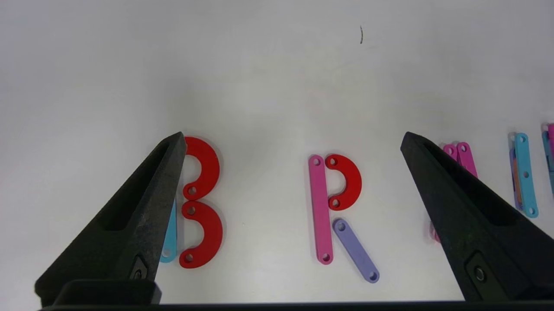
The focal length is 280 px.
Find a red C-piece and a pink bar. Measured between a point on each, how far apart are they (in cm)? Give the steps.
Red C-piece: pixel (337, 162), depth ≈ 35.1 cm
Pink bar: pixel (316, 163), depth ≈ 34.8 cm
Gap across the image ≈ 2.7 cm
Depth gap = 35.1 - 34.8 = 0.3 cm
Straight-line distance = sqrt(gap across the image^2 + depth gap^2) = sqrt(2.7^2 + 0.3^2) = 2.7 cm
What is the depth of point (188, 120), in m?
0.330
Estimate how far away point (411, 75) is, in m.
0.393
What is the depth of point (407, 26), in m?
0.405
